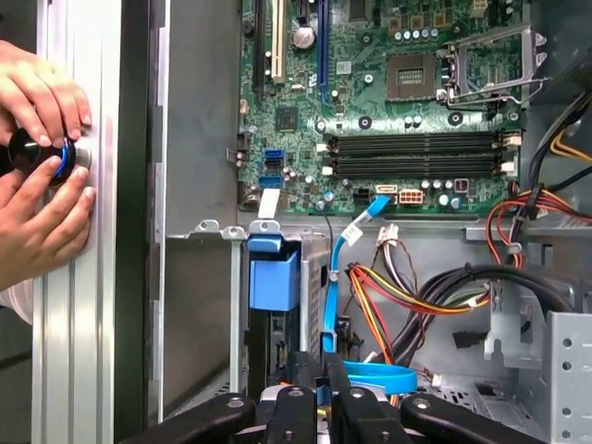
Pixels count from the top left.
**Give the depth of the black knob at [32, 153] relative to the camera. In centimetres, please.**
The camera is 39.1 cm from the black knob at [32, 153].

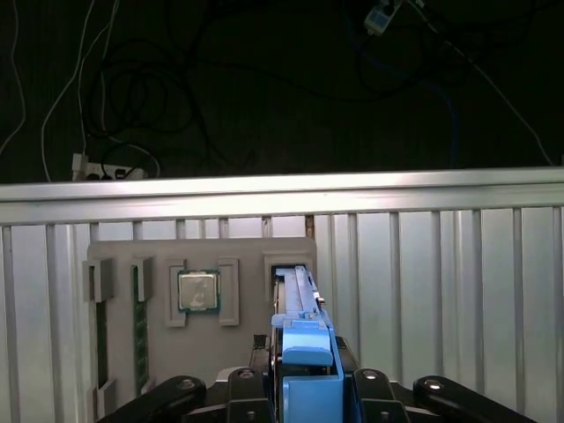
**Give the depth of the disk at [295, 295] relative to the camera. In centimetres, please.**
The camera is 18.3 cm from the disk at [295, 295].

